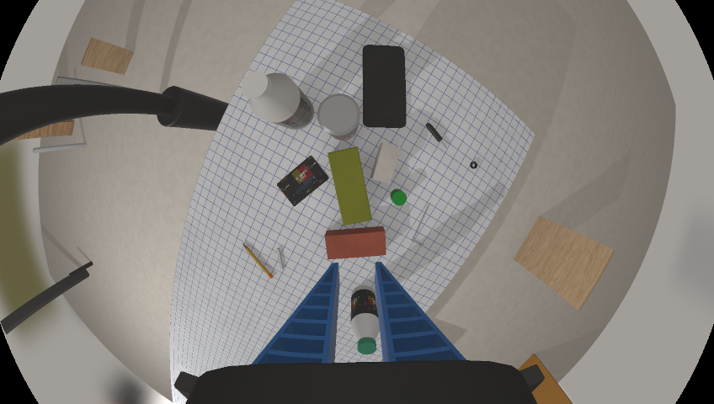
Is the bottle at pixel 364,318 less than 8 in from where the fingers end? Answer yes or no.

No

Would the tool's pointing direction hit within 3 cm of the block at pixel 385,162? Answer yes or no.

No

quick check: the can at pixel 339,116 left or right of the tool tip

Left

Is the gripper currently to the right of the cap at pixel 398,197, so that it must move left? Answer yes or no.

No

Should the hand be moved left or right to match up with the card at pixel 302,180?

Left

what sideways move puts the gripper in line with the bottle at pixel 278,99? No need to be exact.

9 cm left

